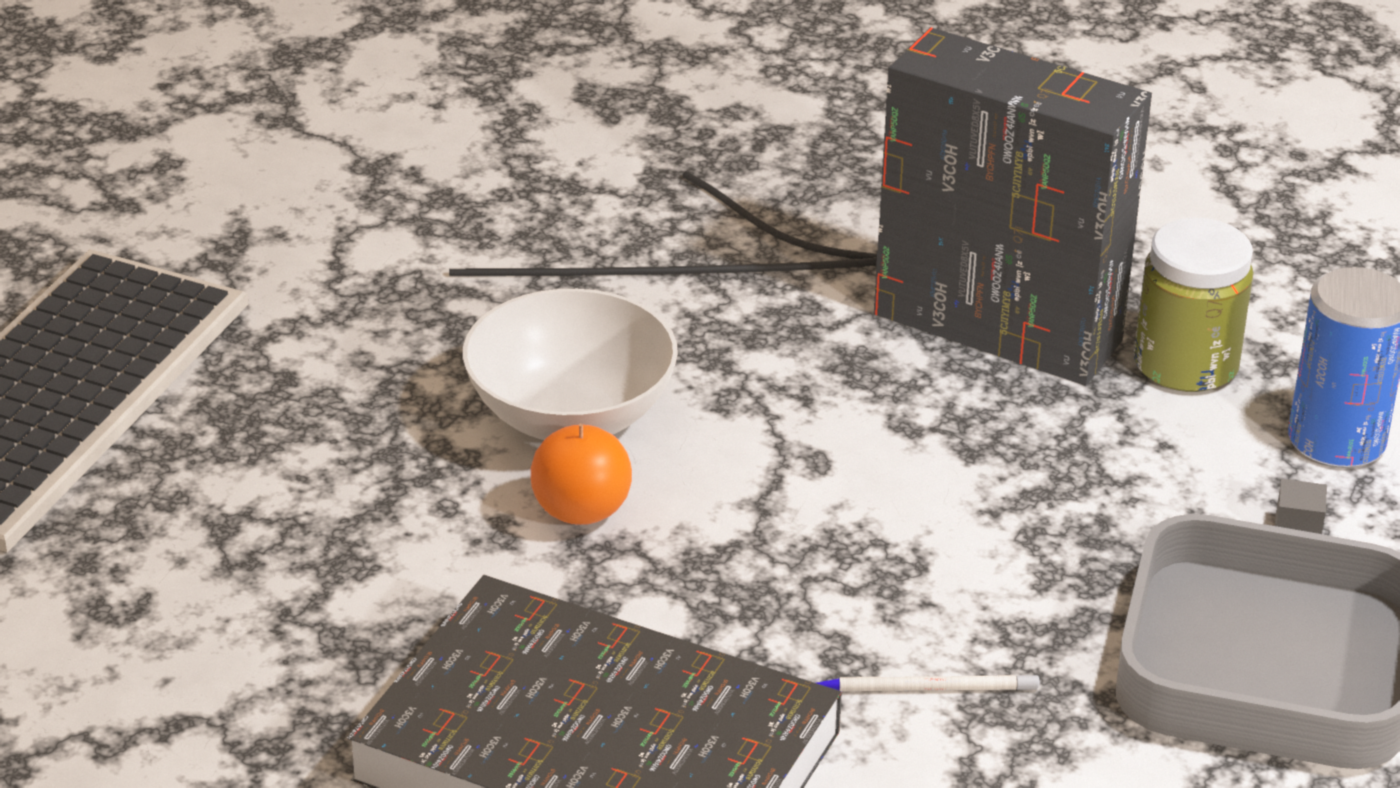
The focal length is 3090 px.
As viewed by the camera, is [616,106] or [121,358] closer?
[121,358]

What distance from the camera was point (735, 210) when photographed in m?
2.29

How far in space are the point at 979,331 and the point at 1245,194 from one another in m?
0.30

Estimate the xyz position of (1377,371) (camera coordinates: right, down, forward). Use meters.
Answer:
(0.439, -0.015, 2.007)

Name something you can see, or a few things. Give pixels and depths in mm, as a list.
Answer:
- bowl (570, 360): 2124 mm
- can (1348, 368): 2005 mm

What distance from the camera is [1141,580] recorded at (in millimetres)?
1904

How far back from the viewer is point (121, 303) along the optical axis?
7.085ft

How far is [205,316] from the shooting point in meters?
2.15

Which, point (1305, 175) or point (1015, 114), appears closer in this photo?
point (1015, 114)

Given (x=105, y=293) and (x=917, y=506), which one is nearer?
(x=917, y=506)

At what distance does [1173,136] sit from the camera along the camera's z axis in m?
2.39

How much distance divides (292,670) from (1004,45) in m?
0.91

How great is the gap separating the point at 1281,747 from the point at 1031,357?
0.40m

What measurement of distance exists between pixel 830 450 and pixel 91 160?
2.125 feet

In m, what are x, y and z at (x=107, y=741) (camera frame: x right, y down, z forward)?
(-0.350, 0.206, 1.830)

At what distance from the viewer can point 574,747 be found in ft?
5.85

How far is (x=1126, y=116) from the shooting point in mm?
2022

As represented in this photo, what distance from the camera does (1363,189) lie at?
7.647 feet
